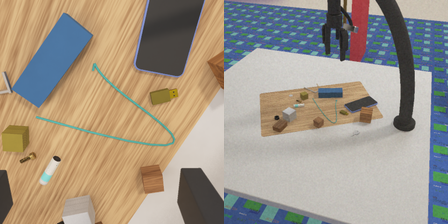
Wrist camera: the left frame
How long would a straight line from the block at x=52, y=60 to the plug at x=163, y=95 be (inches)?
6.2 inches
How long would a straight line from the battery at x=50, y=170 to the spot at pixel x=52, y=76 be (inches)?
6.0 inches
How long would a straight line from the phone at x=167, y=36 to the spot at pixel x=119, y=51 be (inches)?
2.6 inches
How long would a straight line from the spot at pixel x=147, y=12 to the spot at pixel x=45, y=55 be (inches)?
5.4 inches
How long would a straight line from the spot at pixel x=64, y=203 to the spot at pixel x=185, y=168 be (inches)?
13.5 inches
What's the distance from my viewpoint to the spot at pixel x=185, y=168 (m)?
0.106 metres
